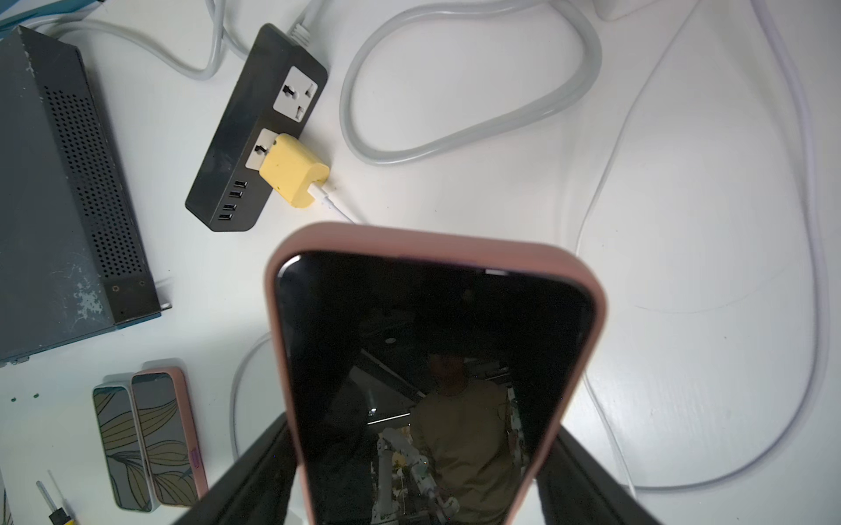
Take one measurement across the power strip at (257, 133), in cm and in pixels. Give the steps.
Physical size ≈ 15.7 cm
Edges: (214, 230), (298, 44)
Size in the image = sqrt((298 - 214)^2 + (230 - 44)^2) = 204 px
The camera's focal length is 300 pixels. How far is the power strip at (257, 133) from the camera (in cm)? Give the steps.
Distance = focal length * physical size / size in the image = 300 * 15.7 / 204 = 23.1 cm
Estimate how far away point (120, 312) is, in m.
0.303
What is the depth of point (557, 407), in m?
0.076
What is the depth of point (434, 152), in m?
0.237
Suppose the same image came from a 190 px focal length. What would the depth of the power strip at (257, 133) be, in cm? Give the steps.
Distance = focal length * physical size / size in the image = 190 * 15.7 / 204 = 14.6 cm
